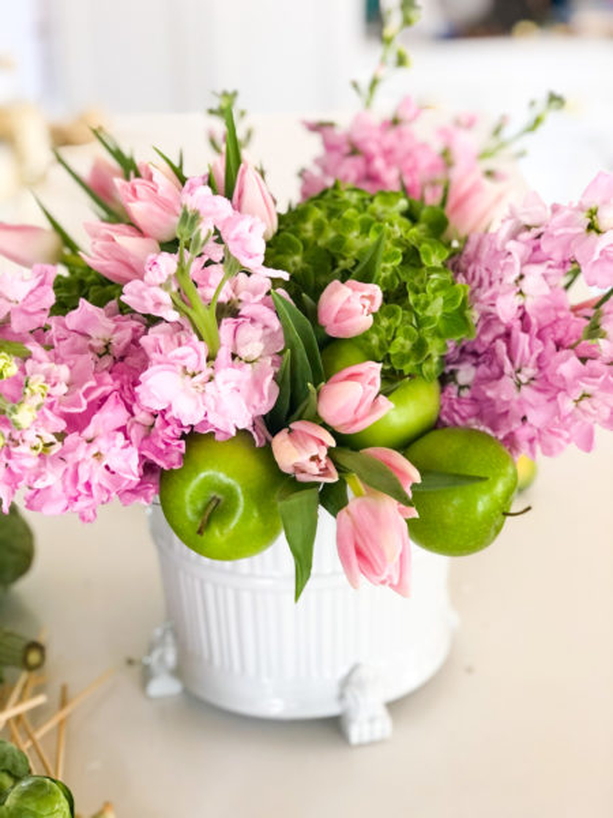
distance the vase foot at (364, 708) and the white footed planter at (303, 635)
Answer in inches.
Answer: approx. 2.5 in
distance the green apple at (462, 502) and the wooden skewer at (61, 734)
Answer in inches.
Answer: approx. 12.0 in
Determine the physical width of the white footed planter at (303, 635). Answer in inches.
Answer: approx. 6.8 in
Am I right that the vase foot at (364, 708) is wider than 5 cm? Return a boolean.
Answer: false
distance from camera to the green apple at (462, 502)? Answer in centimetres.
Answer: approx. 85.4 cm
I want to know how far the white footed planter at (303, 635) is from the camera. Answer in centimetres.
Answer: approx. 94.8 cm
